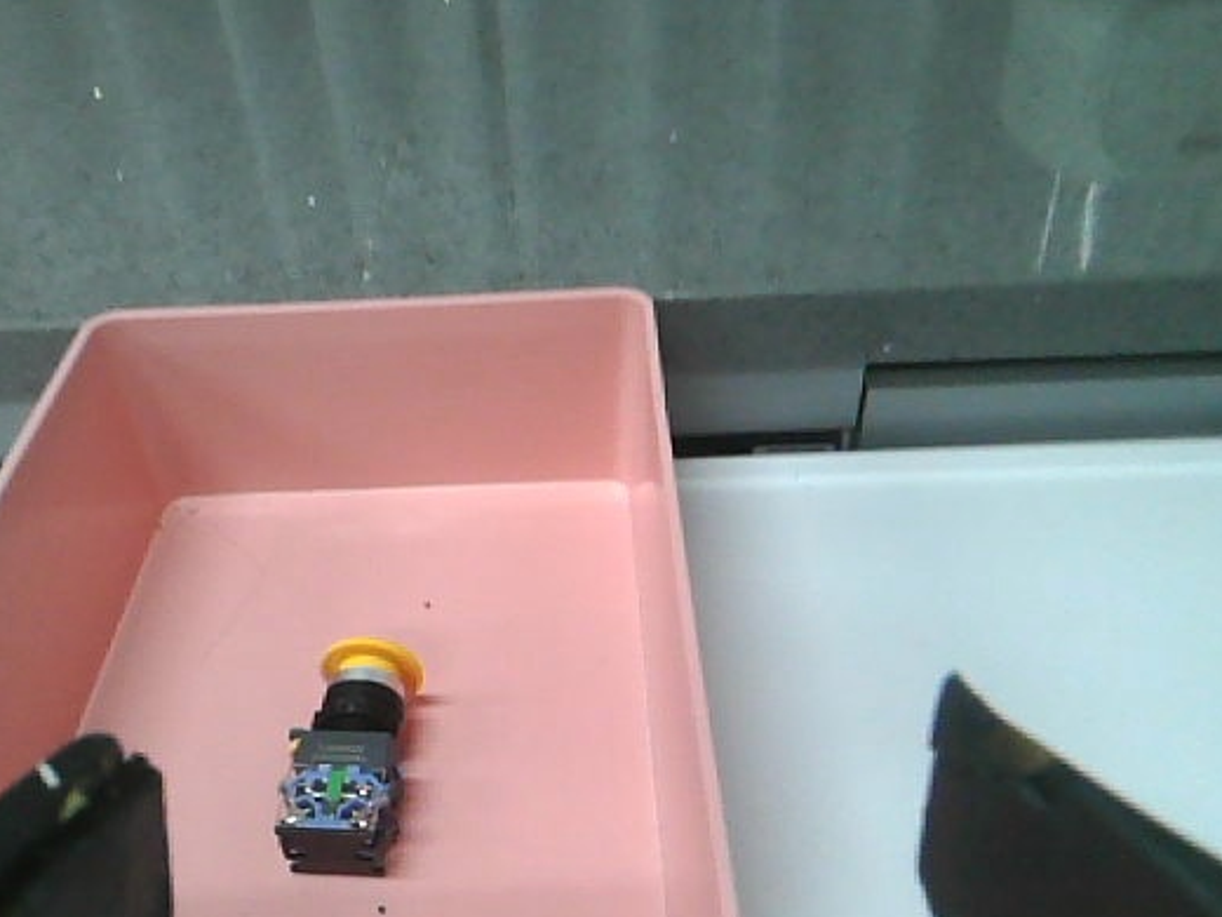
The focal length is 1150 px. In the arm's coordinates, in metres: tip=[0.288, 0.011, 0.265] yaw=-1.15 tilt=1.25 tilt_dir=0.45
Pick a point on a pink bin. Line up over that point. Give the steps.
Pink bin: at (240, 490)
Spot straight below the gripper: below the image
Gap right in the image ≈ -0.154 m
Gap up in the image ≈ 0.353 m
Image right, in the arm's axes = (cos(yaw), sin(yaw)) = (cos(-1.15), sin(-1.15)) = (0.408, -0.913)
Image up, in the arm's axes = (-sin(yaw), cos(yaw)) = (0.913, 0.408)
Move = gap right × image right + gap up × image up = -0.154 × (0.408, -0.913) + 0.353 × (0.913, 0.408) = (0.259, 0.285) m
Goal = tip + move = (0.288, 0.011) + (0.259, 0.285) = (0.547, 0.296) m
Distance to move = √(0.259² + 0.285²) = 0.385 m
Already lined up (within 0.02 m)? 0.385 ≥ 0.02, so no
